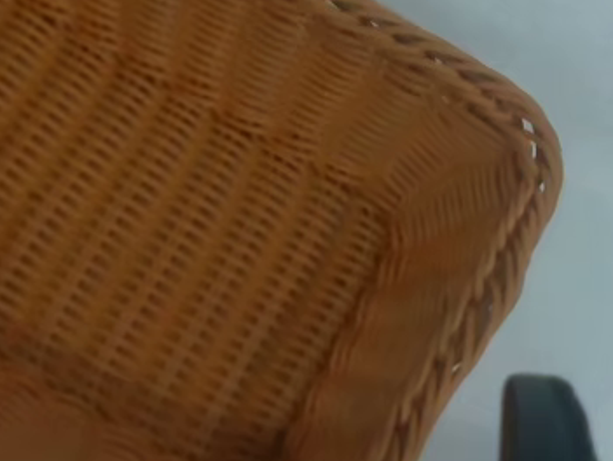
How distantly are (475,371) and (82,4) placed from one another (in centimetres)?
21.4

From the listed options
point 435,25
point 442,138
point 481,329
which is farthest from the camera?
point 435,25

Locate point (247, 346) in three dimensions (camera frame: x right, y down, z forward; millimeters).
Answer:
(-22, 44, 406)

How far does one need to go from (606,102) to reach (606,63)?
0.018 metres

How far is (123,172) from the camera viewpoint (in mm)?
419

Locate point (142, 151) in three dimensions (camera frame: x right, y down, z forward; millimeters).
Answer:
(-65, -32, 422)

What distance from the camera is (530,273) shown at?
43.8cm

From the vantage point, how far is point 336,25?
1.203 ft

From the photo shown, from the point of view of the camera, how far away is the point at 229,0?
384 mm

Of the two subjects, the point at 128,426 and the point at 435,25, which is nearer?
the point at 128,426

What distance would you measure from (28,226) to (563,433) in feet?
1.086

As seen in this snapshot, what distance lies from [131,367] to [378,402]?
4.11 inches

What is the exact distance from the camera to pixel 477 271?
339 millimetres

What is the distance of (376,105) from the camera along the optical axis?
388 millimetres

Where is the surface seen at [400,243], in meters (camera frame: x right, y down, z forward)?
(0.037, 0.005, 0.419)

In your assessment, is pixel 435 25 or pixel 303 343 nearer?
pixel 303 343

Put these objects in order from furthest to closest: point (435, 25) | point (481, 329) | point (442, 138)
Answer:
1. point (435, 25)
2. point (442, 138)
3. point (481, 329)

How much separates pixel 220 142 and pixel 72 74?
0.065m

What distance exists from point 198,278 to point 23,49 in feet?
0.384

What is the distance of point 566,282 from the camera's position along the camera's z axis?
43.9 cm

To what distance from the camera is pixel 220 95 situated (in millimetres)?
423

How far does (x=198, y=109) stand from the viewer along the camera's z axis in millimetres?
430
